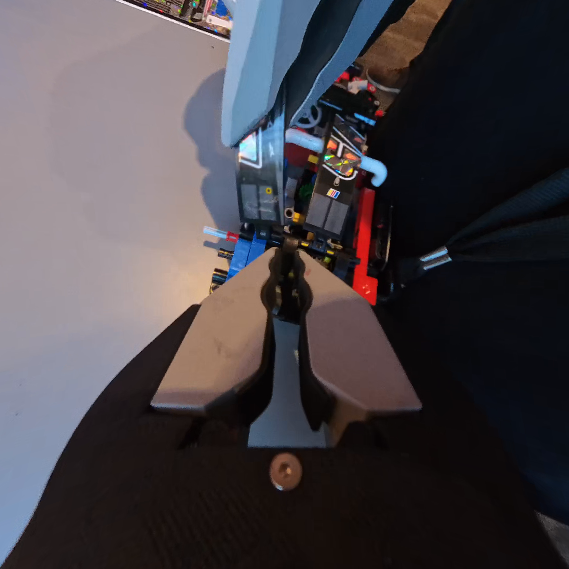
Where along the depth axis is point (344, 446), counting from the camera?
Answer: 5.7cm
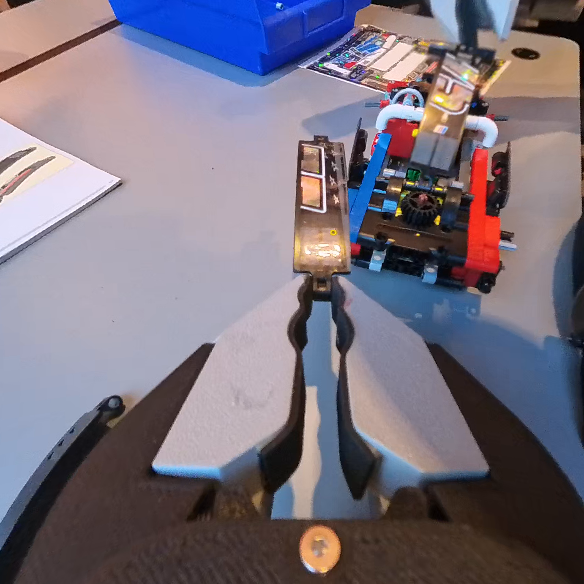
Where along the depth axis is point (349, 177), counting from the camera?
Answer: 21.1cm
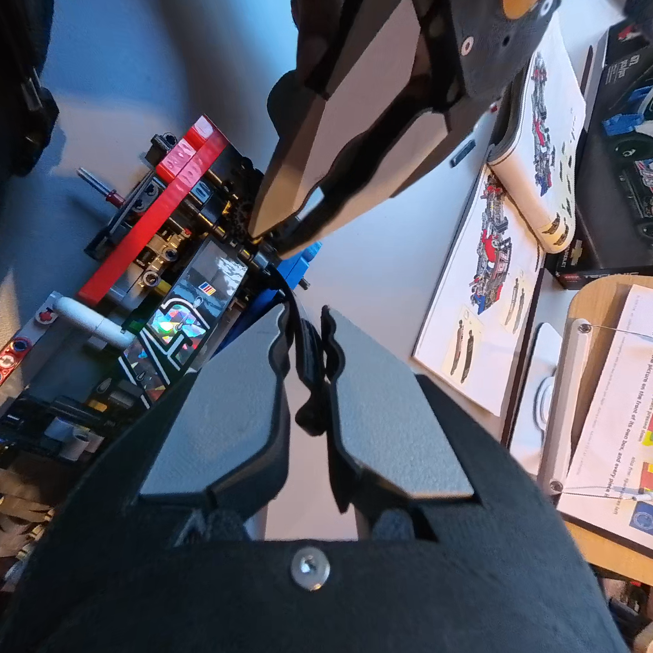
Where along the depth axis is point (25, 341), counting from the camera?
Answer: 13.1cm
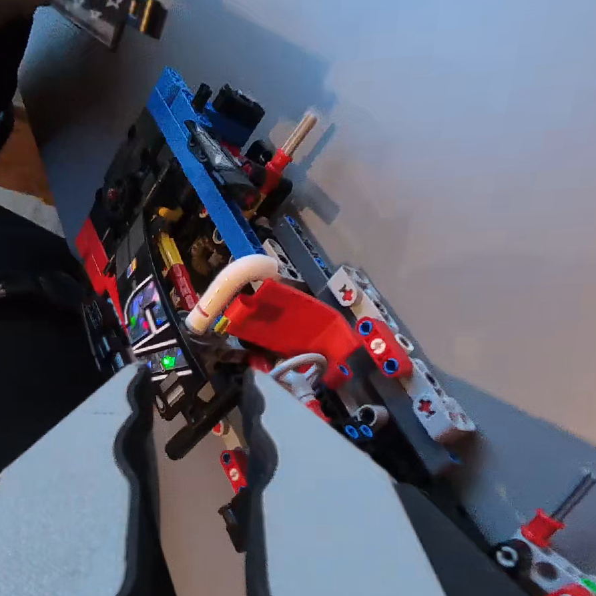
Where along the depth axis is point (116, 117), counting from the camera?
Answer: 34.5cm
